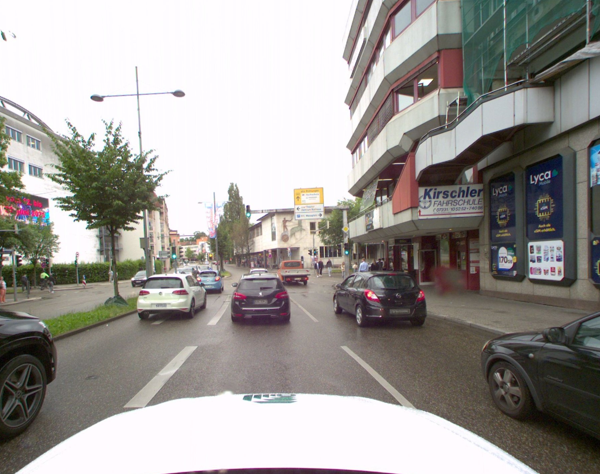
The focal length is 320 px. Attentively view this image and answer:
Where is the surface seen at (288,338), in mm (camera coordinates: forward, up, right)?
(7127, -2251, -279)

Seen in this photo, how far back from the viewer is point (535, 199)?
11254mm

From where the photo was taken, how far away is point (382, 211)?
17643mm

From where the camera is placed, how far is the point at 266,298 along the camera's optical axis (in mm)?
8789

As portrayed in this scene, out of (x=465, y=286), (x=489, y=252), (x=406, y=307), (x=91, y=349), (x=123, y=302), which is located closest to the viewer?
(x=91, y=349)

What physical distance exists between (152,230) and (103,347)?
2919 inches

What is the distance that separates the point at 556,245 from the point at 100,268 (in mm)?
46083

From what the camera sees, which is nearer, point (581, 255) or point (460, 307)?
point (581, 255)

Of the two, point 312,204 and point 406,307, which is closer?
point 406,307

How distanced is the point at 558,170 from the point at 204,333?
35.8 feet

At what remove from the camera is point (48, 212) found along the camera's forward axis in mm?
51053

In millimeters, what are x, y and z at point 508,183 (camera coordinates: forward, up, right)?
(12443, 1759, 7162)

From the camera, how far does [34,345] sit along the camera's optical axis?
3053 millimetres

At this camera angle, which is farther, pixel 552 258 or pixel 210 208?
pixel 210 208

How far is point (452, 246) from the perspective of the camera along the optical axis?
17717 mm

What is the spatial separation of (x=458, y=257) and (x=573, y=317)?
1569 cm

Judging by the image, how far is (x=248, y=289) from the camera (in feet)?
29.0

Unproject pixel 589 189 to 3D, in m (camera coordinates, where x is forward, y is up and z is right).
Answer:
(9.43, 1.15, 7.35)

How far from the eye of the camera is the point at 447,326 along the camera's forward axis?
8.58m

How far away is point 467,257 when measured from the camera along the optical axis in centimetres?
1643

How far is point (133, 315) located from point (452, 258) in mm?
15402

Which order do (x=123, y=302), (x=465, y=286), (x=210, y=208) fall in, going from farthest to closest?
(x=210, y=208) → (x=465, y=286) → (x=123, y=302)

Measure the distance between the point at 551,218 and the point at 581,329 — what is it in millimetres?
9049
